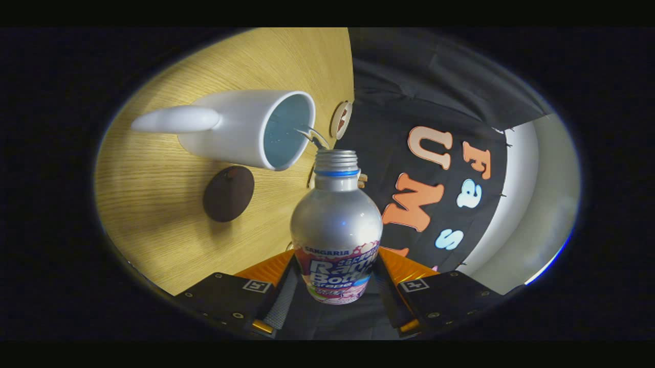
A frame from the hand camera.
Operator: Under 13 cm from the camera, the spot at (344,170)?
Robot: Yes.
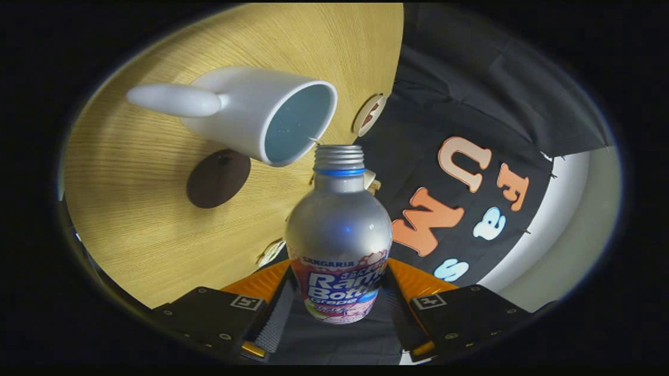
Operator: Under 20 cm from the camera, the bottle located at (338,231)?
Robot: Yes.
